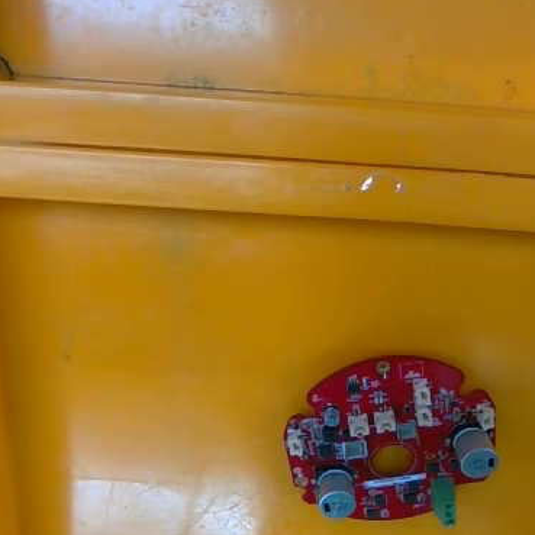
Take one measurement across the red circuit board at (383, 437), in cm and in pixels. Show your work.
Actual size: about 9.0 cm
Edge pixels: (286, 443), (494, 431)
Apparent size = sqrt((494 - 286)^2 + (443 - 431)^2) = 208 px
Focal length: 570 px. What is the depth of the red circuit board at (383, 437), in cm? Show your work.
Distance from the camera = focal length * actual size / apparent size = 570 * 9.0 / 208 = 24.7 cm
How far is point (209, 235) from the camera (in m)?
0.231
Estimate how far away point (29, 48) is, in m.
0.210
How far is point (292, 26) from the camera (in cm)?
20.7
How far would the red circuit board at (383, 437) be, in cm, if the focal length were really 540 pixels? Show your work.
Distance from the camera = focal length * actual size / apparent size = 540 * 9.0 / 208 = 23.4 cm
